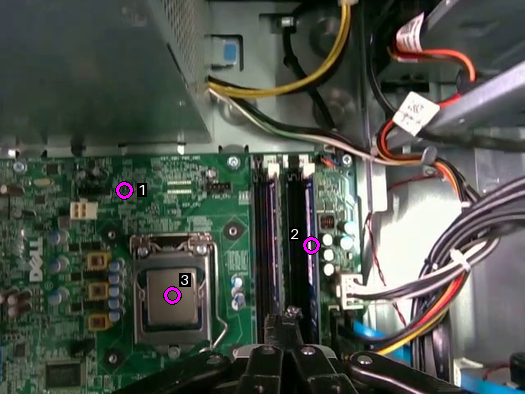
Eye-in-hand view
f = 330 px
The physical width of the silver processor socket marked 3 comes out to 30 millimeters.
